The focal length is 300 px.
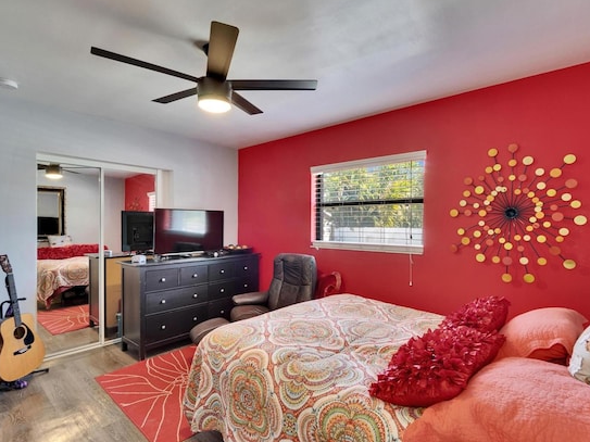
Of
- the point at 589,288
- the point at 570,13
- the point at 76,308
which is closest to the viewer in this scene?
the point at 570,13

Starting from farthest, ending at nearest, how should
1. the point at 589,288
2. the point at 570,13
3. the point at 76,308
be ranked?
1. the point at 76,308
2. the point at 589,288
3. the point at 570,13

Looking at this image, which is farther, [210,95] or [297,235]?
[297,235]

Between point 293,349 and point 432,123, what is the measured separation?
2.37 meters

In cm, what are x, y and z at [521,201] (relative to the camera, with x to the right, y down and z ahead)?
(180, -16, 235)

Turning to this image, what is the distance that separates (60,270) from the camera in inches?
136

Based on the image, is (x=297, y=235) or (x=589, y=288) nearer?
(x=589, y=288)

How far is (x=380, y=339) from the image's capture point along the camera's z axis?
1.89m

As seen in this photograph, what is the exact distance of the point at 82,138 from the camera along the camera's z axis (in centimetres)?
333

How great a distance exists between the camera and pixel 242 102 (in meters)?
2.13

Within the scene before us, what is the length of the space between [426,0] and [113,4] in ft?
5.33

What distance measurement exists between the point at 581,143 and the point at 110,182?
4533 mm

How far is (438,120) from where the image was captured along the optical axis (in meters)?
2.78

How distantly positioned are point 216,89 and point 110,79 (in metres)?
1.24

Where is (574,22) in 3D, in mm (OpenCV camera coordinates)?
(1579, -1122, 1663)

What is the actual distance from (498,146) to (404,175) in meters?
0.84

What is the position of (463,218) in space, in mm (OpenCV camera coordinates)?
(1502, -19, 2650)

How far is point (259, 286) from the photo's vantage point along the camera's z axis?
4455 millimetres

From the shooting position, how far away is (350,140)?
3.44m

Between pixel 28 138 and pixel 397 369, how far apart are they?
3767 millimetres

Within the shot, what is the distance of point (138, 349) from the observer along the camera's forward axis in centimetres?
324

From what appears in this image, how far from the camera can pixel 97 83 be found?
255 cm

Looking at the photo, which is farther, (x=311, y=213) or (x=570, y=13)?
(x=311, y=213)
